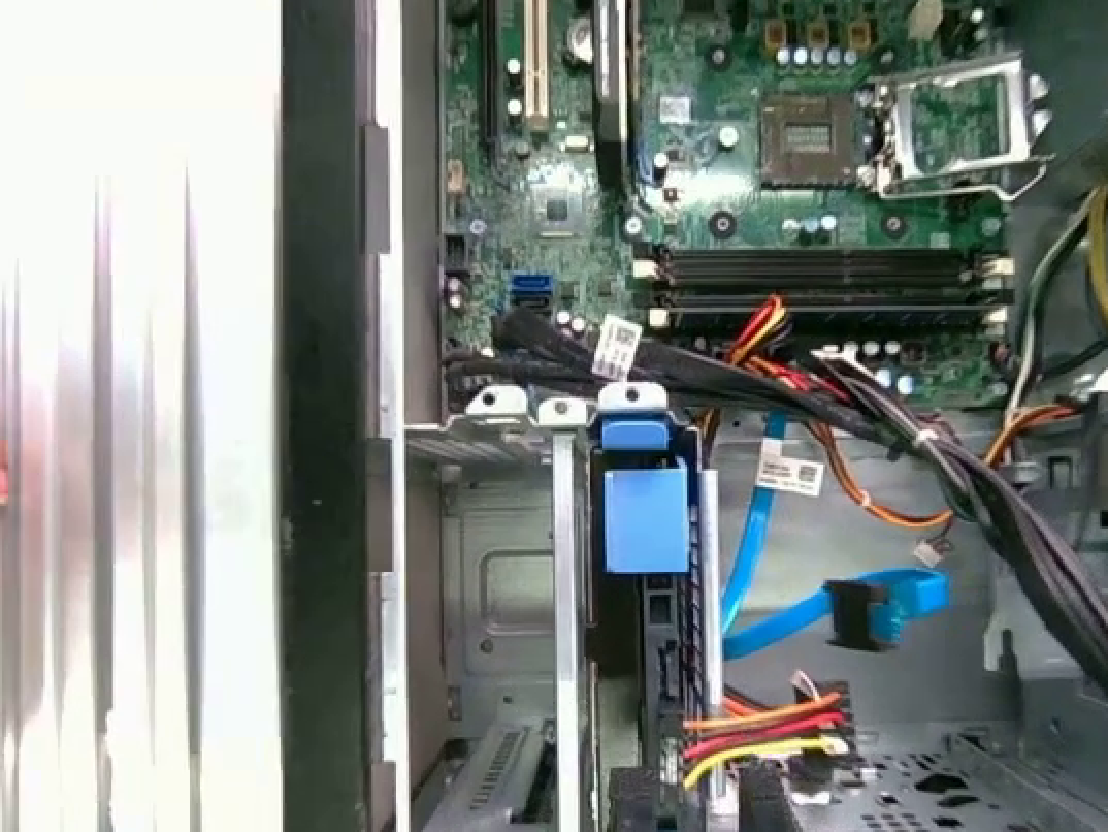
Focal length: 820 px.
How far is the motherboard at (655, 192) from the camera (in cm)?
35.1
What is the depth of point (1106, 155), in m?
0.317
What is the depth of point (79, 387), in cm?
35.8
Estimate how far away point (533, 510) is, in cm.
35.6
